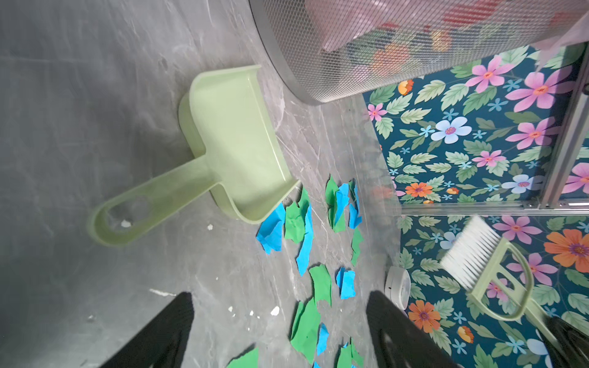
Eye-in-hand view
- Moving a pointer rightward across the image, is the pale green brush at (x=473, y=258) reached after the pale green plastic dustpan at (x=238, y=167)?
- yes
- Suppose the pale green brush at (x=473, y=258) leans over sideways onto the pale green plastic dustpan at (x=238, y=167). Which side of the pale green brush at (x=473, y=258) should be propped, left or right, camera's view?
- left
